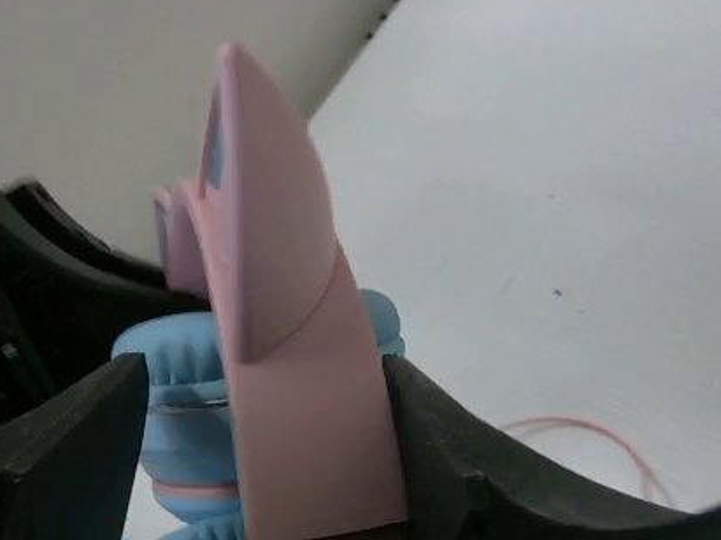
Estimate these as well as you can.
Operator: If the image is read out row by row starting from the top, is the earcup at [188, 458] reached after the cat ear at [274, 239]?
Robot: Yes.
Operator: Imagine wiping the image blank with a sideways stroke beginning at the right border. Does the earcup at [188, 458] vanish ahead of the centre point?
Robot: No.
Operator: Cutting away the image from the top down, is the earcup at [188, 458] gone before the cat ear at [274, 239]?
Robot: No.
